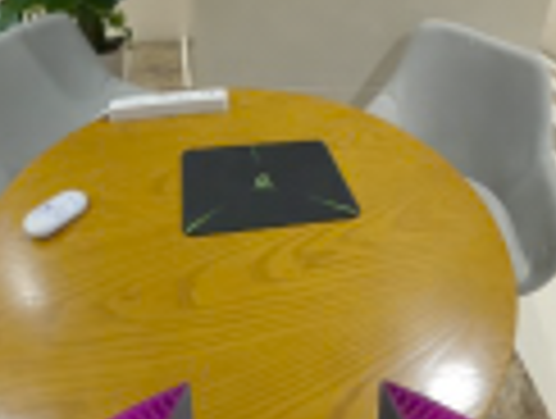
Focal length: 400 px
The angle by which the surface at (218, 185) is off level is 1 deg.
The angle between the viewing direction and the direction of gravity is 49 deg.
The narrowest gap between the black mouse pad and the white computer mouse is 0.145 m.
